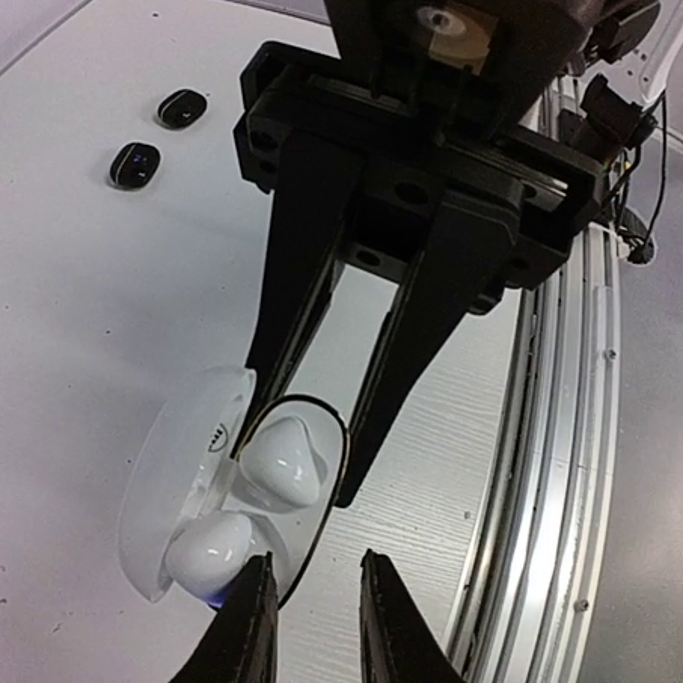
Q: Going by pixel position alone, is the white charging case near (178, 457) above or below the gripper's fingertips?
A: In the picture, the white charging case near (178, 457) is above the gripper's fingertips.
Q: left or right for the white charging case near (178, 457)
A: Pretty sure it's left.
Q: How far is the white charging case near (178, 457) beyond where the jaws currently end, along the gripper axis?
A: Estimated 0.010 meters.
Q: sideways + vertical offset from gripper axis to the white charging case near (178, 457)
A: Go 0.027 meters left and 0.023 meters up.
